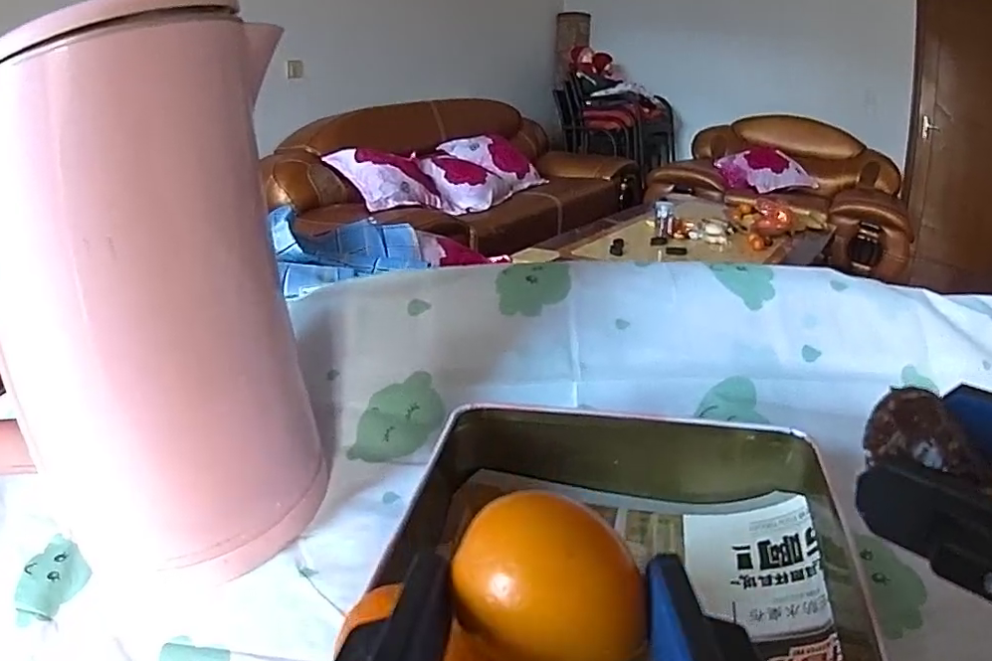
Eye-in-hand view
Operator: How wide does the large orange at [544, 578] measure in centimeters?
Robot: 4 cm.
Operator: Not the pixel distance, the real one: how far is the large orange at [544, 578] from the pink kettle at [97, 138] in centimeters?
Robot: 19 cm.
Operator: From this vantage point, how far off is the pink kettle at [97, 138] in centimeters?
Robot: 14 cm.
